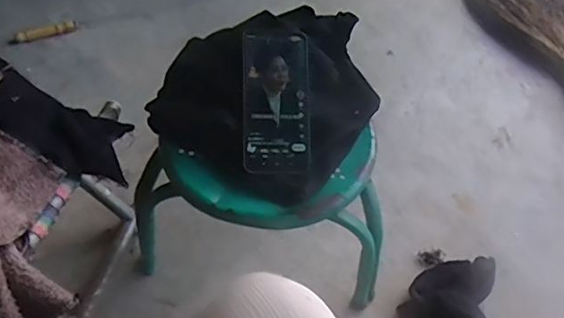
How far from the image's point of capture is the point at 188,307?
0.790m

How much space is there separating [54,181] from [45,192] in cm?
1.5

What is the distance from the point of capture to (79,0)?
3.761ft

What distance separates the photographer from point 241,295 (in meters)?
0.334

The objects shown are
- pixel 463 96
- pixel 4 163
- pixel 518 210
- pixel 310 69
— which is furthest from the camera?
pixel 463 96

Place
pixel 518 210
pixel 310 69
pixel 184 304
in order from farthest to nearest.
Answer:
pixel 518 210 → pixel 184 304 → pixel 310 69

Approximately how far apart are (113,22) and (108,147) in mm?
600

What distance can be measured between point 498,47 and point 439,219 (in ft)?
1.570

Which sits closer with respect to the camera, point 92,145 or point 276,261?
point 92,145

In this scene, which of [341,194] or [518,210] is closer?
[341,194]

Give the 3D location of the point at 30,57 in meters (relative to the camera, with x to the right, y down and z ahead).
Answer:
(-0.490, -0.196, 1.066)

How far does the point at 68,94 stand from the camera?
3.294 feet

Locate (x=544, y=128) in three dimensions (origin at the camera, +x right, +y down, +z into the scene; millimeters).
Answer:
(495, -57, 1032)

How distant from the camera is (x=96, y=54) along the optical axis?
1.098m

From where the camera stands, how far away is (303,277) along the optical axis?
844 mm

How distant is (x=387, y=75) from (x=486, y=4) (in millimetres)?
294

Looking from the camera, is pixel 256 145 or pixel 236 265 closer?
pixel 256 145

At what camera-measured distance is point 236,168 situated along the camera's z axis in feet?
2.029

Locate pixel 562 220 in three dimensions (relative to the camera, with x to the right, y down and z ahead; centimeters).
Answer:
(46.5, 10.2, 90.7)

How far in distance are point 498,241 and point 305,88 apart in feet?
1.466

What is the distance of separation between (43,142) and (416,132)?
652mm

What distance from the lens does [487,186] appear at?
943 mm

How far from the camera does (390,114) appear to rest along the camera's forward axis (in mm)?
1023
